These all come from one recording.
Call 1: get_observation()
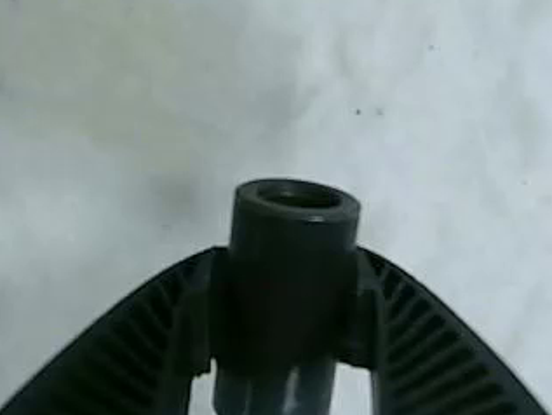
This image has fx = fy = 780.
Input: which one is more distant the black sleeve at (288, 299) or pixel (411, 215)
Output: pixel (411, 215)
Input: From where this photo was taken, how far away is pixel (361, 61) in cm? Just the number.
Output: 14.4
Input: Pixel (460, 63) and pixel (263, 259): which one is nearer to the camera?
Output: pixel (263, 259)
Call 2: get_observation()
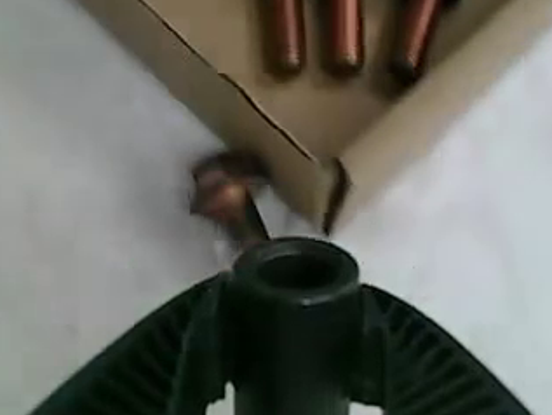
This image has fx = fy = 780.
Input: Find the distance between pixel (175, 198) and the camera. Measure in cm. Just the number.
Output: 20.1
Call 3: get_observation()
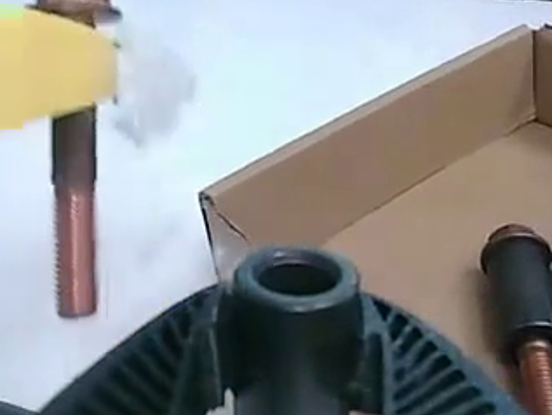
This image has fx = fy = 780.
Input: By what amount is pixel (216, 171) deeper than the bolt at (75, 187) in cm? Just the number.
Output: 15.8
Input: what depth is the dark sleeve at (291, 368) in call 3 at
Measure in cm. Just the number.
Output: 11.5
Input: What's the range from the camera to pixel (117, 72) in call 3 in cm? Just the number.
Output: 15.9
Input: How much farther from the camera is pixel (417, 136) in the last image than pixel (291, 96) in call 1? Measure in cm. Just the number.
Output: 13.3
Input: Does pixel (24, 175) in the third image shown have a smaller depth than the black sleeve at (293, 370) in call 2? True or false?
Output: false
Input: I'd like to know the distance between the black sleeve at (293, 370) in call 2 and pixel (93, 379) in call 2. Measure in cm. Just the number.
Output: 3.0
